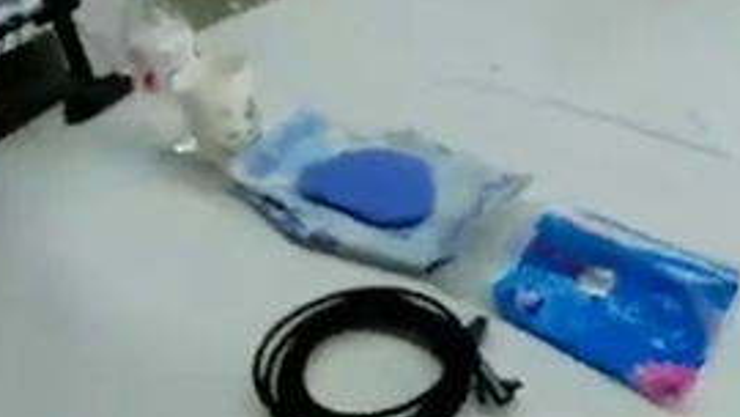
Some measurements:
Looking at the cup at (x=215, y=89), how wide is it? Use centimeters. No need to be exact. 6 centimeters
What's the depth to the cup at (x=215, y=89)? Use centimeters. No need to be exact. 43 centimeters
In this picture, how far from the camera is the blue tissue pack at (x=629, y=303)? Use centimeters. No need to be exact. 29 centimeters
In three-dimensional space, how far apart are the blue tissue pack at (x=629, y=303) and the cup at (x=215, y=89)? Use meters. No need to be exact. 0.33 meters
